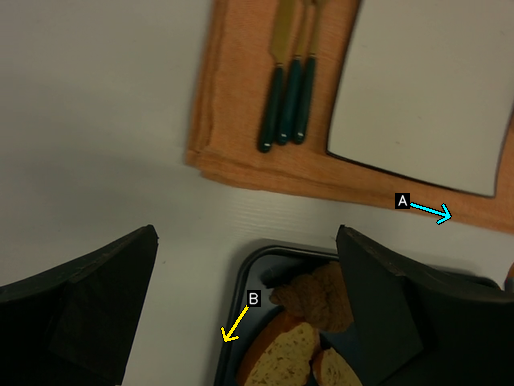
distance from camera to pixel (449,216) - 37 centimeters
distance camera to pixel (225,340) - 32 centimeters
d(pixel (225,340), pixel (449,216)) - 29 centimeters
